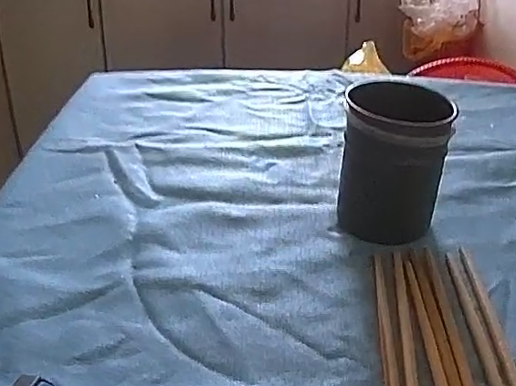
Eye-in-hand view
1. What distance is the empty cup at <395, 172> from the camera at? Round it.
38 centimeters from the camera.
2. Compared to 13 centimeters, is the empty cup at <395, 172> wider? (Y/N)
N
